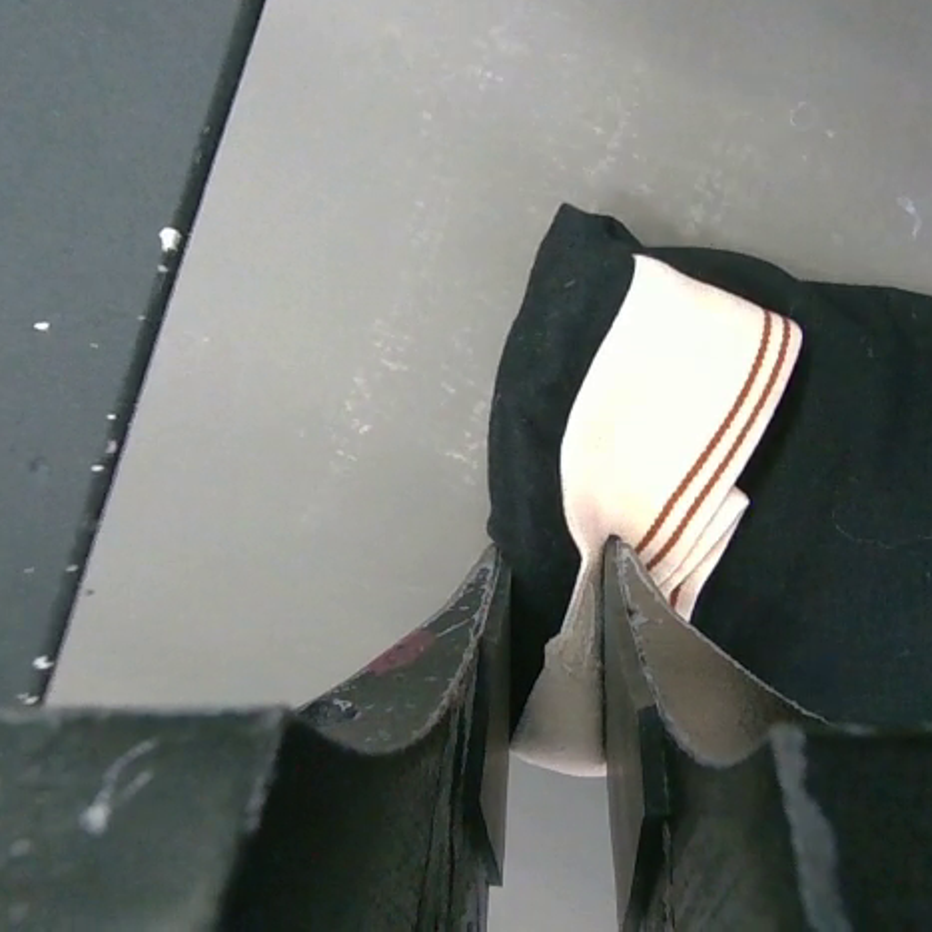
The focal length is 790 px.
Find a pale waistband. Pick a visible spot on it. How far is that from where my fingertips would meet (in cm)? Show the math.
Where the fingertips would meet: at (562, 566), depth ≈ 14.9 cm
Pale waistband: at (671, 424), depth ≈ 13.8 cm
Forward = object depth - fingertip depth = 13.8 - 14.9 = -1.1 cm
Right of the fingertips ≈ 1.9 cm
Down from the fingertips ≈ -2.6 cm
Total distance = √(forward² + right² + down²) = √((-1.1)² + 1.9² + (-2.6)²) = 3.4 cm
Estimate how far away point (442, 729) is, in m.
0.069
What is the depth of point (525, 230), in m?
0.153
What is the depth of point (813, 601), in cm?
15.6
